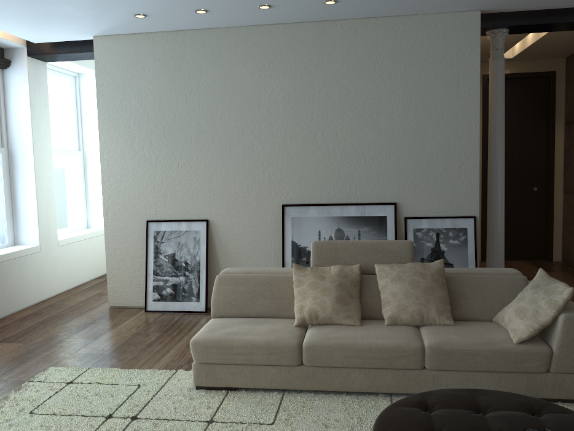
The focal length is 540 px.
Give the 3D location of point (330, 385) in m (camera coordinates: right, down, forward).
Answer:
(0.29, 1.12, 3.60)

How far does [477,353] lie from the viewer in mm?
3440

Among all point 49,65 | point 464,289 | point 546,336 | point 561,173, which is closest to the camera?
point 546,336

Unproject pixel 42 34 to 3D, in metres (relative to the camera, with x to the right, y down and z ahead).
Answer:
(-2.58, -1.92, 5.73)

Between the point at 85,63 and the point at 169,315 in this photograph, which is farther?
the point at 85,63

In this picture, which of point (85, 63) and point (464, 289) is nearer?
point (464, 289)

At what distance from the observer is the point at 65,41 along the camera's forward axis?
623cm

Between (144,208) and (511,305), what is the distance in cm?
390

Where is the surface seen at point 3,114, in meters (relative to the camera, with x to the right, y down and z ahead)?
(-3.34, -1.20, 6.39)

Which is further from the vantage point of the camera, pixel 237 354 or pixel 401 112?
pixel 401 112

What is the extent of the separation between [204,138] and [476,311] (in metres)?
3.30

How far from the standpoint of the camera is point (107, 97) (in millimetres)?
5922

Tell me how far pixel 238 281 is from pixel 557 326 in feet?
7.35

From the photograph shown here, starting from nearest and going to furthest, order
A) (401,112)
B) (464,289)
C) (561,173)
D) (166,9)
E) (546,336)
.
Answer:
(546,336)
(464,289)
(166,9)
(401,112)
(561,173)

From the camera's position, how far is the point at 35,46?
20.6 ft

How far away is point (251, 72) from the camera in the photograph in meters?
5.68

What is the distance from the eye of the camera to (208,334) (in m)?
3.80

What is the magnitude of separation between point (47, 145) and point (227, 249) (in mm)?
2741

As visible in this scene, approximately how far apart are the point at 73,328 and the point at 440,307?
141 inches

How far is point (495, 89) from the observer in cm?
577

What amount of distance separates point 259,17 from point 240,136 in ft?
3.95

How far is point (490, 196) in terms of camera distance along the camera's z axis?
5901mm

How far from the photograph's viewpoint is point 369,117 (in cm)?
556
